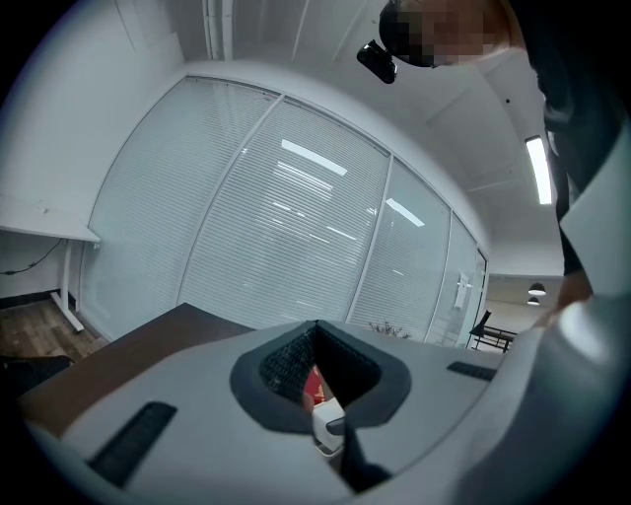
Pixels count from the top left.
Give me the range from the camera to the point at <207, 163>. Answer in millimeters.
Roughly 732 mm.
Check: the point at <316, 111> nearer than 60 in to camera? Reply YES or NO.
YES.
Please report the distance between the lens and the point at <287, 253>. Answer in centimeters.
Roughly 86.5 cm.
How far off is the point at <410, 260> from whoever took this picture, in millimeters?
Roughly 1156 mm.
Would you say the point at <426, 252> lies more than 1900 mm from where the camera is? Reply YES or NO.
NO.
